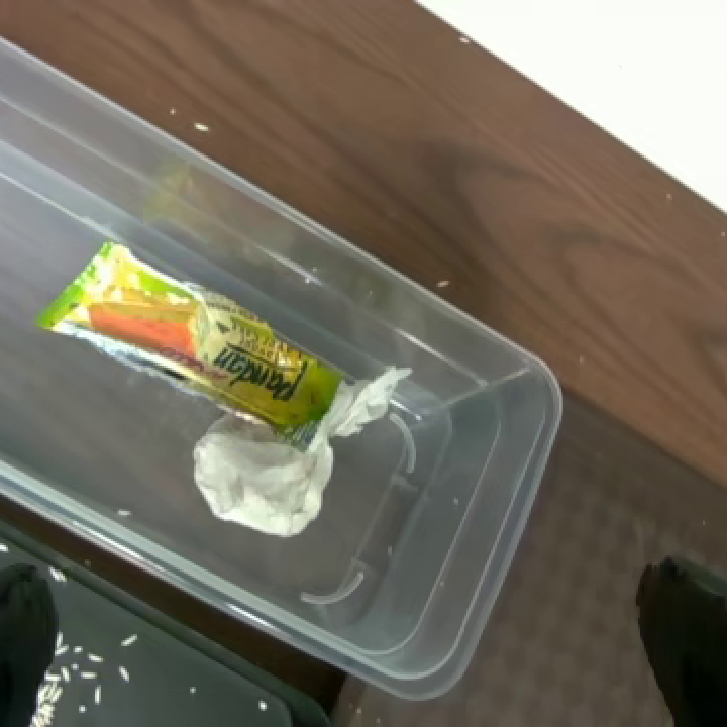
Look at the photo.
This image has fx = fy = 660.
Query: Tell the distance of the fingers tips to the white tissue. Round it.
Result: 0.19 m
Query: Left/right offset of the yellow-green snack wrapper with respect to the end effector? Round it.
Result: left by 0.08 m
